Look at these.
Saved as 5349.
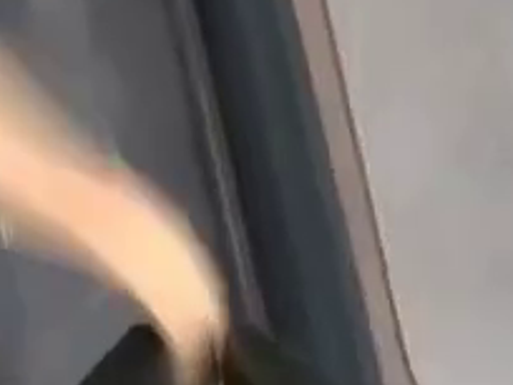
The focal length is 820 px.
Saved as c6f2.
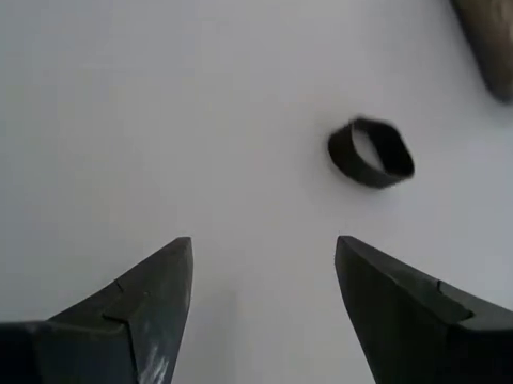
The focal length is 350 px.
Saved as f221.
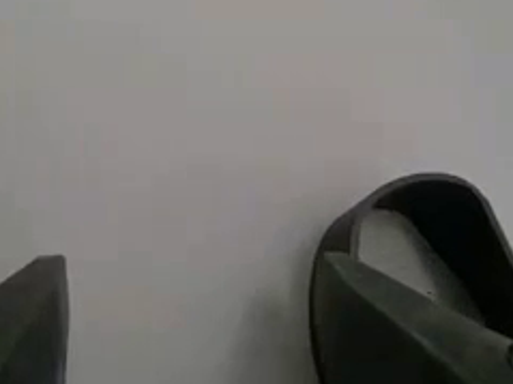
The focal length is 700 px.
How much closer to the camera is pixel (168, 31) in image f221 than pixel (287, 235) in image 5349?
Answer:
66 millimeters.
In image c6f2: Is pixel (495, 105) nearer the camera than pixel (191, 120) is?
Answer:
No.
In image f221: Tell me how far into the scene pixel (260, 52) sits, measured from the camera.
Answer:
Approximately 147 millimeters.
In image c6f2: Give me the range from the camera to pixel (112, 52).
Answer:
Approximately 154 millimeters.
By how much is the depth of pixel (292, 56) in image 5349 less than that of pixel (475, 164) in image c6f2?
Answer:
68 millimeters.
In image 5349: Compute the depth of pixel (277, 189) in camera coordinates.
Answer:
Approximately 209 millimeters.
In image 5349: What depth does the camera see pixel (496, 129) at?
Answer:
Approximately 337 millimeters.
